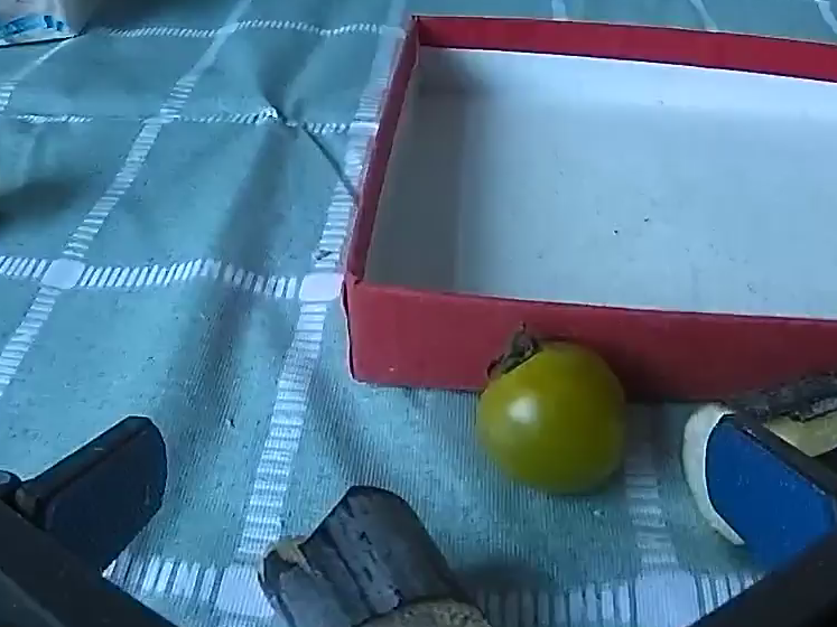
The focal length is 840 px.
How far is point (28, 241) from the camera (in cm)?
27.1
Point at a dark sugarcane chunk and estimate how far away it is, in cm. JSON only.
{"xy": [369, 587], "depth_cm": 13.4}
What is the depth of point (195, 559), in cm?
17.2
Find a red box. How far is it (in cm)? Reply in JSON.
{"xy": [736, 213], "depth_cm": 29.1}
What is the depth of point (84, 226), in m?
0.279
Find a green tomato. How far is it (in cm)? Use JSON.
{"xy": [549, 405], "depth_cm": 18.0}
